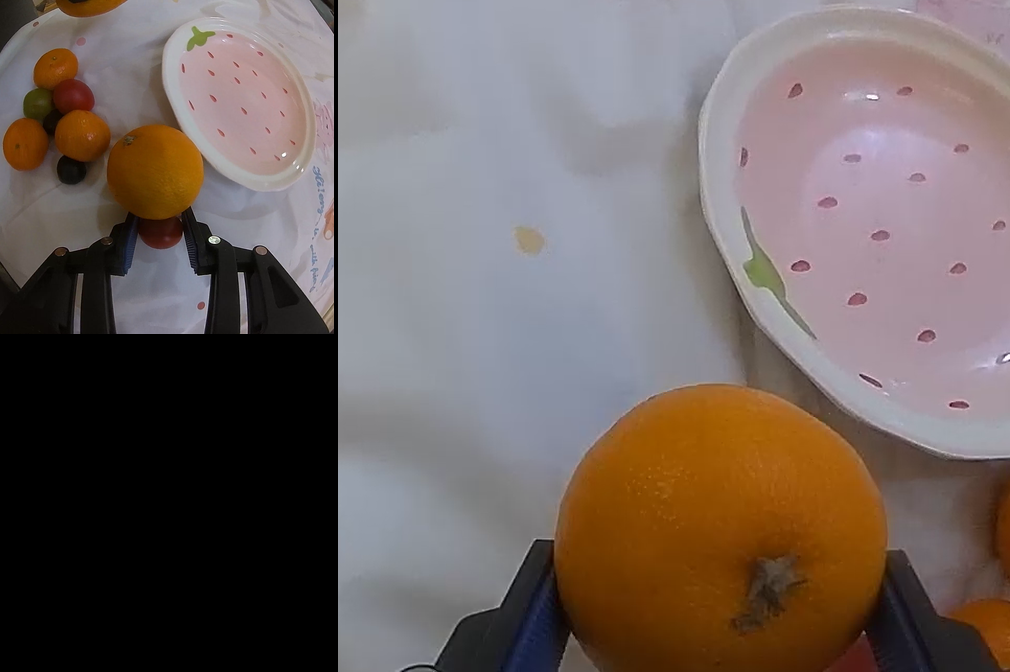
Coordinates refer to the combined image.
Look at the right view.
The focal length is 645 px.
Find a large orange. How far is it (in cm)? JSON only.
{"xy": [718, 549], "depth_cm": 9.2}
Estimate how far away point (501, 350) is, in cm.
17.4
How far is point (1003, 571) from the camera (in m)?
0.21
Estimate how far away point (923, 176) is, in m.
0.26
